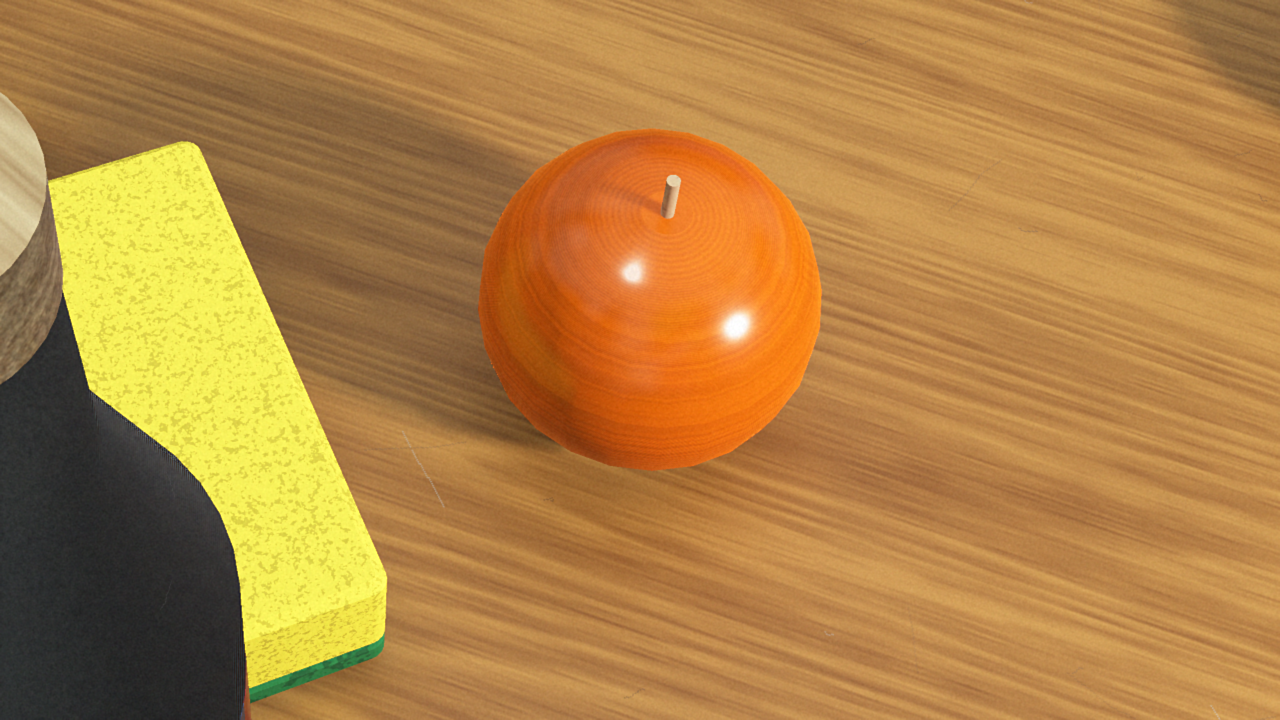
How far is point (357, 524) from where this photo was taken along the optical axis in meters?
0.448

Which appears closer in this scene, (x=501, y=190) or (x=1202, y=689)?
(x=1202, y=689)

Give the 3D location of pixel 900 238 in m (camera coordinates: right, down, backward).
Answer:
(0.054, -0.025, -0.527)

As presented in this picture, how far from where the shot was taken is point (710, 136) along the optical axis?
0.535 m

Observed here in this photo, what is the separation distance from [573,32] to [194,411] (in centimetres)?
13.7

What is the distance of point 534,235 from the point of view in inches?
17.99

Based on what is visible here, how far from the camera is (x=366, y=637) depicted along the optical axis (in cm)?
45.7

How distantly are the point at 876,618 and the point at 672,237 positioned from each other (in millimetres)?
87

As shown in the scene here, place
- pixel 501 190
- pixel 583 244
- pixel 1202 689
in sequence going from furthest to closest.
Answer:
1. pixel 501 190
2. pixel 1202 689
3. pixel 583 244

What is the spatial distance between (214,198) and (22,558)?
0.690 feet

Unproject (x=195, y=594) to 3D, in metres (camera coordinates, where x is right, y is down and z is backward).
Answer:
(-0.054, 0.028, -0.307)

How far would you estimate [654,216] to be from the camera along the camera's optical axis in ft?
1.483

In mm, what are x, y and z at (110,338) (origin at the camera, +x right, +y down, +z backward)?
(-96, -4, -461)

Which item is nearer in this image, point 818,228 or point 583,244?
point 583,244

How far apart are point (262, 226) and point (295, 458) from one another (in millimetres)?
76

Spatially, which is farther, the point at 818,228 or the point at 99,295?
the point at 818,228

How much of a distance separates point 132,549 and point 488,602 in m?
0.188

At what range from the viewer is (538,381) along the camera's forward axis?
458 millimetres

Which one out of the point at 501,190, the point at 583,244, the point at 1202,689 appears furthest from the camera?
the point at 501,190

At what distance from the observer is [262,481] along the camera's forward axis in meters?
0.450

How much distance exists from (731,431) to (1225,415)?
4.44 inches

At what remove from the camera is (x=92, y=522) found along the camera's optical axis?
0.283 meters

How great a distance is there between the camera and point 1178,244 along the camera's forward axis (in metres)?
0.533
